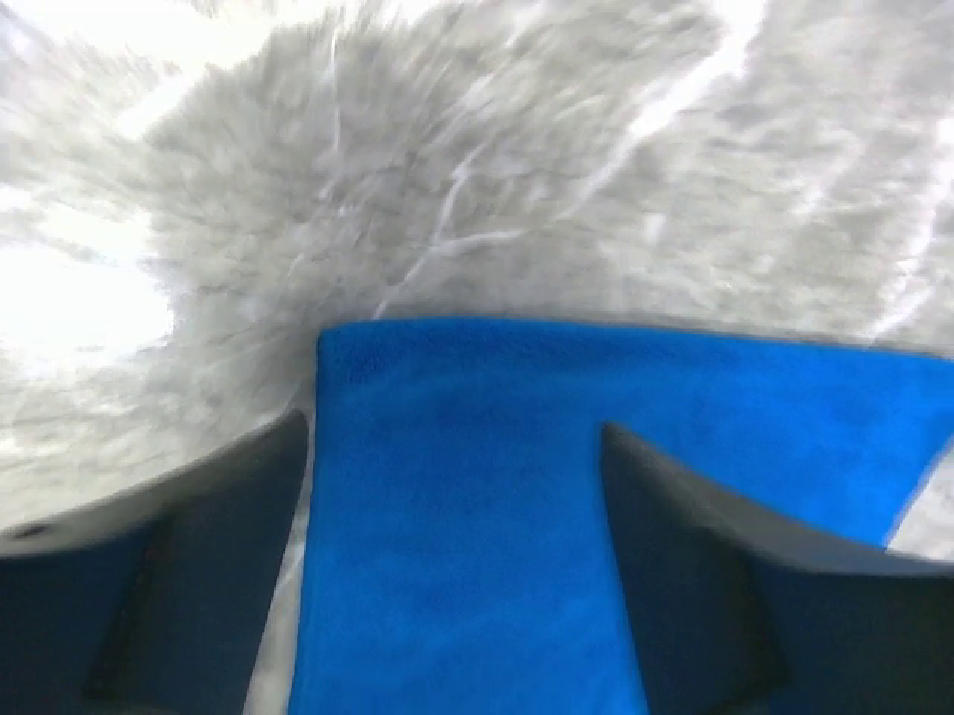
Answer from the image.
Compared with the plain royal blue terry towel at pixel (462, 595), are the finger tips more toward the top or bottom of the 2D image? Top.
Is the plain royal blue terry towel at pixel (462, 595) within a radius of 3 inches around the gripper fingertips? No.
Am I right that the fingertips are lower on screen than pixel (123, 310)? Yes.
